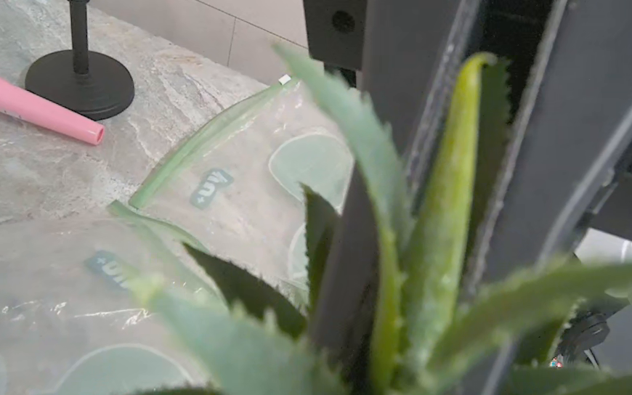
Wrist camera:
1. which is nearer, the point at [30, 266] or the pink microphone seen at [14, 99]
Closer: the point at [30, 266]
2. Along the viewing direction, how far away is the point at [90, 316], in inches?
16.9 in, roughly.
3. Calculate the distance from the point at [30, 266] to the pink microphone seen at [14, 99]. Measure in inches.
About 7.0 in, straight-line.
